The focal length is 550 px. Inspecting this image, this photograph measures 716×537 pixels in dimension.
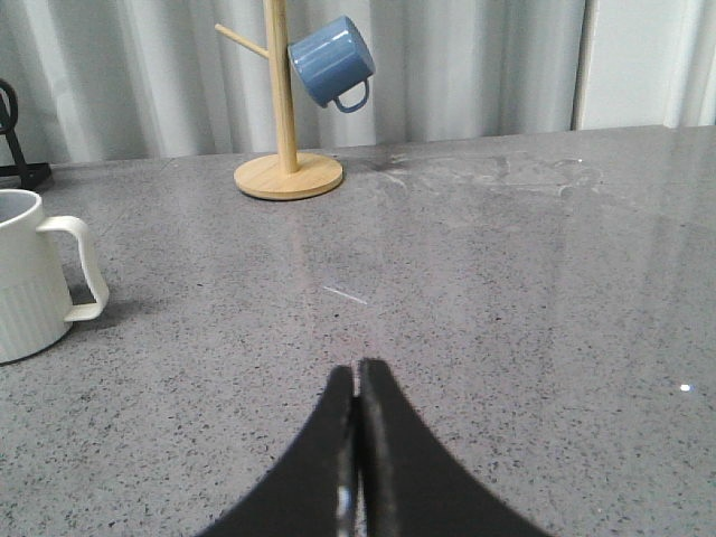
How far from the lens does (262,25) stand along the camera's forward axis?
2.284 ft

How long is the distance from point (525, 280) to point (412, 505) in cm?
36.9

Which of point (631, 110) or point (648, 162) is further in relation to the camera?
point (631, 110)

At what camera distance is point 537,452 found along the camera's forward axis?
27.1cm

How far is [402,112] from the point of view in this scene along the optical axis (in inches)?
30.49

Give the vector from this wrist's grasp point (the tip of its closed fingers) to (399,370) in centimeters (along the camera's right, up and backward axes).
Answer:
(2.2, -3.7, -21.3)

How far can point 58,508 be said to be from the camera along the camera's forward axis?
0.258 m

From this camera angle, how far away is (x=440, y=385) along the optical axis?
0.317 m

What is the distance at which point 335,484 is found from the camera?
71mm

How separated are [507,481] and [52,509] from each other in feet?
0.699

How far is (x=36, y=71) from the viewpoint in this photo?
0.714m

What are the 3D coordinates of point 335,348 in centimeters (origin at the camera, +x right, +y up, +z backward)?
(-1.8, -5.9, -35.4)

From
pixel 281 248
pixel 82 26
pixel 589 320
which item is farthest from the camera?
pixel 82 26

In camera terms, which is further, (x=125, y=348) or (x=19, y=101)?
(x=19, y=101)

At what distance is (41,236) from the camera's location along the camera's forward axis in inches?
13.78

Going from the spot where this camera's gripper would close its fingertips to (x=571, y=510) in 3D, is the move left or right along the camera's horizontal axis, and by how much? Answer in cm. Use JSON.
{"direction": "right", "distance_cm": 9.1}

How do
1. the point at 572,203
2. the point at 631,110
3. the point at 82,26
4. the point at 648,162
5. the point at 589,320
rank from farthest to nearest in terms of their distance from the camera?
the point at 631,110 → the point at 82,26 → the point at 648,162 → the point at 572,203 → the point at 589,320

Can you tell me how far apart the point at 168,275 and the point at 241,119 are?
37.1cm

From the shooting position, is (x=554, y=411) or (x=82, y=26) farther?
(x=82, y=26)

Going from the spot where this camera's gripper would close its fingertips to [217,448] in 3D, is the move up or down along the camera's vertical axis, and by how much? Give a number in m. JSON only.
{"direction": "down", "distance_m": 0.067}

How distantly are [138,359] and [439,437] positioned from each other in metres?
0.201

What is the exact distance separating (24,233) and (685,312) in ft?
1.392

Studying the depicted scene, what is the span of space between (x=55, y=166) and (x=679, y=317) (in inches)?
29.83

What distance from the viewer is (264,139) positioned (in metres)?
0.767

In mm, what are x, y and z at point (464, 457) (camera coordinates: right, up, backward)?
(50, -98, -271)

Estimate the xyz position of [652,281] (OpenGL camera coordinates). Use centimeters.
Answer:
(21.3, -1.8, -40.4)

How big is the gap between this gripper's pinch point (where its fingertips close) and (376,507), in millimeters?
37
